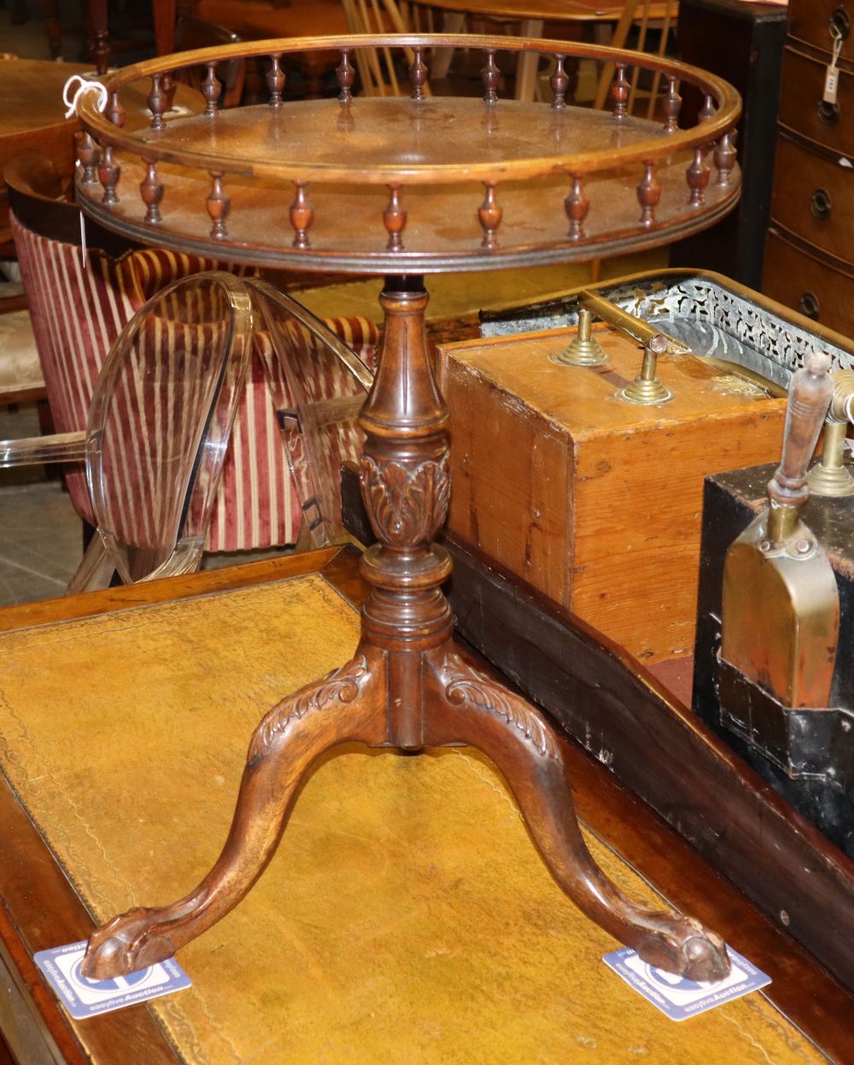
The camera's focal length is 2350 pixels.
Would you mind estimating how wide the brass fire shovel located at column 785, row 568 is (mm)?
About 87 millimetres
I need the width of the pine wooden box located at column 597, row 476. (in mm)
About 323 millimetres
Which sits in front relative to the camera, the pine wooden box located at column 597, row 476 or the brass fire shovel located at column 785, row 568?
The brass fire shovel
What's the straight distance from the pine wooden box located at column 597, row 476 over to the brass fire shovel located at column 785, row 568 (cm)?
About 38.6 centimetres
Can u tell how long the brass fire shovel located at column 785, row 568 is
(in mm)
About 278 millimetres
